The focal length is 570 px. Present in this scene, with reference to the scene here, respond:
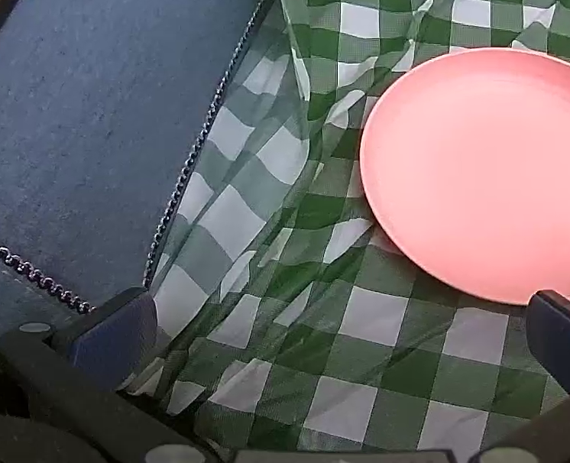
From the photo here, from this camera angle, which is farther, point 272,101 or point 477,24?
point 477,24

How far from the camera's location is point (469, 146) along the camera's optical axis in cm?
35.9

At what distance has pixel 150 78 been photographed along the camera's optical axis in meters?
0.29

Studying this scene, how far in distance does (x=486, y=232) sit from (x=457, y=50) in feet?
0.54

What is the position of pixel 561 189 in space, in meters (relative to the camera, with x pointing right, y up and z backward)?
(0.176, 0.023, -0.333)

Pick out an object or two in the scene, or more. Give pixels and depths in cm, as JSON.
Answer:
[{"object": "empty pink plate", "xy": [513, 173], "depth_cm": 34.4}]

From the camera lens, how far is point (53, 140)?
0.25m

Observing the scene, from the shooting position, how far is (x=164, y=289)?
29.3cm

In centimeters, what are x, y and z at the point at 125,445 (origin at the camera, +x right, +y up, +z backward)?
(-2.1, -2.8, -6.7)

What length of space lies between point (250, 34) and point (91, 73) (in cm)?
17.3

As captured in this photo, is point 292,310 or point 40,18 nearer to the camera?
point 40,18

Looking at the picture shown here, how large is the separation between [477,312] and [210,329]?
149 millimetres

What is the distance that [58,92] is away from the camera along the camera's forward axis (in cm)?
25.3

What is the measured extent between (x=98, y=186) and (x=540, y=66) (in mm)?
306

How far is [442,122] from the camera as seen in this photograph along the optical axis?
1.207 feet

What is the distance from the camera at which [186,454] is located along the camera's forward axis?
66 mm

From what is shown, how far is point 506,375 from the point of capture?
28.8 cm

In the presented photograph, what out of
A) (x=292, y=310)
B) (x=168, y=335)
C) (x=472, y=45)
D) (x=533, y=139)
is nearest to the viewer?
(x=168, y=335)
